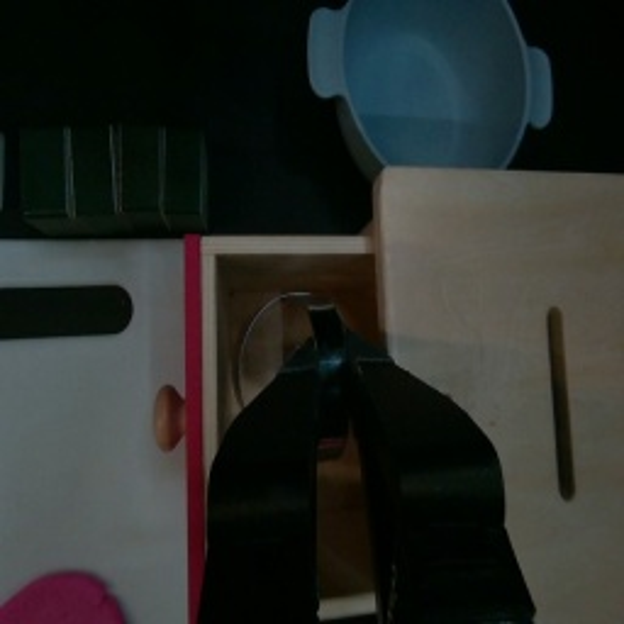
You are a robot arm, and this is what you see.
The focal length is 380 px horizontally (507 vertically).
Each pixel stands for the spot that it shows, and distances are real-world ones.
Prompt: How far are the spot at pixel (266,179) and the spot at pixel (225,171) from each other? Use a full sentence.
Response: The distance from the spot at pixel (266,179) to the spot at pixel (225,171) is 2.9cm.

Prompt: depth of the wooden box @ (500,293)
Tell me briefly.
Response: The wooden box @ (500,293) appears at a camera distance of 16.9cm.

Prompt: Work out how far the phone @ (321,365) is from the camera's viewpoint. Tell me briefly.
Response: I don't see any phone in this image.

